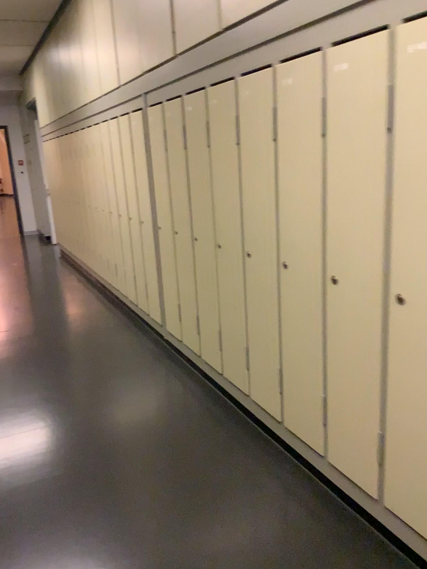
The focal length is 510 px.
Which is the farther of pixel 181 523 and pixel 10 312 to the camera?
pixel 10 312

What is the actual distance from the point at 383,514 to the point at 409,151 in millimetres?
1283

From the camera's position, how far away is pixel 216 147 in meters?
2.56

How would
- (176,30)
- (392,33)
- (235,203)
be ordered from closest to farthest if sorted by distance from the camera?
(392,33)
(235,203)
(176,30)

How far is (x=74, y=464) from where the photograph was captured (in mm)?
2443

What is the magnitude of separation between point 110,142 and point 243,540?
350 centimetres

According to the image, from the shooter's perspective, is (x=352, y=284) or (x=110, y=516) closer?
(x=352, y=284)

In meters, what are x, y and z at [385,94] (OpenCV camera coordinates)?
(0.51, -0.57, 1.51)

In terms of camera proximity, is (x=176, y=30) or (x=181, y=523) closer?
(x=181, y=523)

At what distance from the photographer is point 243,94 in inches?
89.1

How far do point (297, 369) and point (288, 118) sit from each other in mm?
1045

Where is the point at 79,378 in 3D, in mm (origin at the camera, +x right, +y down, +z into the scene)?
(-906, 639, 3408)

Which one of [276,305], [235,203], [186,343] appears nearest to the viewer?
[276,305]

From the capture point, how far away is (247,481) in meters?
2.27

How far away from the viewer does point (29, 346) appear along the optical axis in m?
4.07

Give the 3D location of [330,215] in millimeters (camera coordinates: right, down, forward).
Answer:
(428, -251, 1842)

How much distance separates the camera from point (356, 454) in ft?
6.28

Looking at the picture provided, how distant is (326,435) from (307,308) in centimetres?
53

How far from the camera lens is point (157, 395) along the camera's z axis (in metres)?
3.12

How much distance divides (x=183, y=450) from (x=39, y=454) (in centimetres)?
73

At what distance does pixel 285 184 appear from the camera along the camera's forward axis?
2026 millimetres

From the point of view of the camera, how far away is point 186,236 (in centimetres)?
315

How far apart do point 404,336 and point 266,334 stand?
2.88ft
